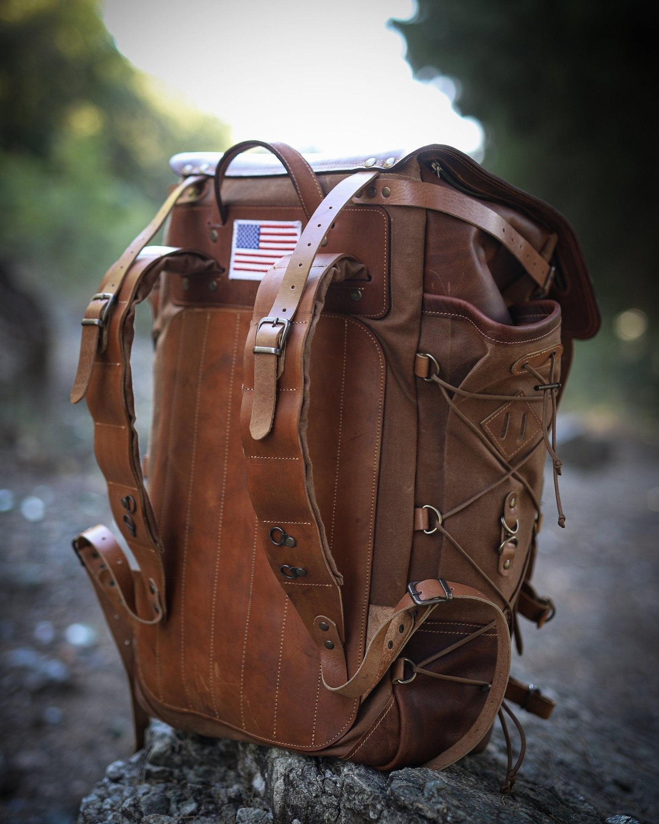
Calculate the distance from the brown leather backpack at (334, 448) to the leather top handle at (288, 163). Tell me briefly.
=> Just about 24.4 cm.
